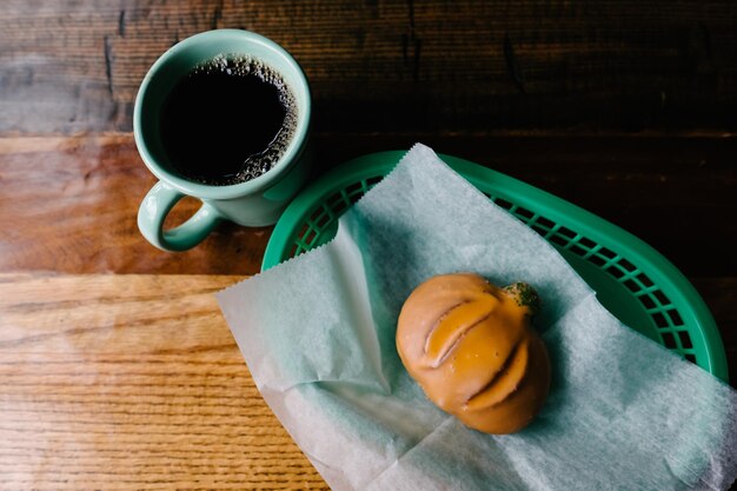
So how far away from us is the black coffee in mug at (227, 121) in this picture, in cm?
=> I'd estimate 51.7 centimeters.
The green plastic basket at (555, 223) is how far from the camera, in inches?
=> I'd estimate 20.9 inches.
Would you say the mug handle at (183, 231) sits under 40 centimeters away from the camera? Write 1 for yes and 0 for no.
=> 0
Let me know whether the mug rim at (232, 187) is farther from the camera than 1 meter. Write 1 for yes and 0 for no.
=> 0
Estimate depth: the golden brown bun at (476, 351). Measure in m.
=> I'd estimate 0.489 meters.
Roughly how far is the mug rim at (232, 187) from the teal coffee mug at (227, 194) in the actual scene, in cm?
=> 0.4 centimeters
